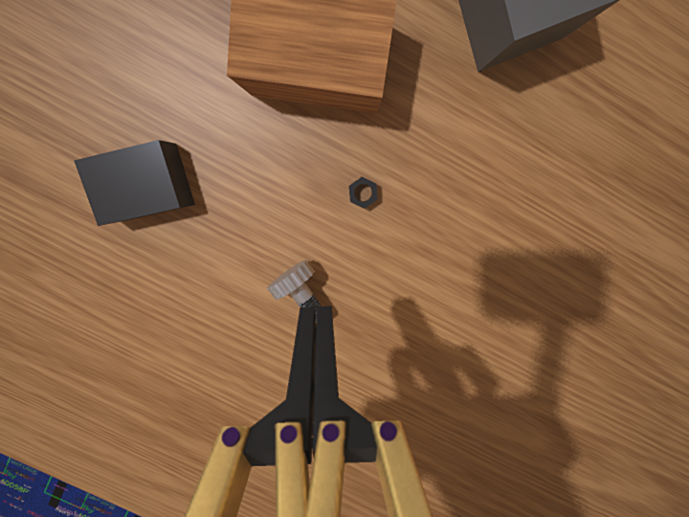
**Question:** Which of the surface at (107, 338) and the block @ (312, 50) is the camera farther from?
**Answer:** The surface at (107, 338).

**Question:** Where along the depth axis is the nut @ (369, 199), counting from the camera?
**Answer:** 20.9 cm.

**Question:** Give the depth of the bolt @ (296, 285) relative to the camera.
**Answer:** 20.2 cm.

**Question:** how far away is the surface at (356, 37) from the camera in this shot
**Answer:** 16.2 cm.

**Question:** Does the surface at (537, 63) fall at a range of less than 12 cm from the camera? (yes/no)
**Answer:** No.

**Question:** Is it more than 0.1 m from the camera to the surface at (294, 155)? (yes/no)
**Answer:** Yes.

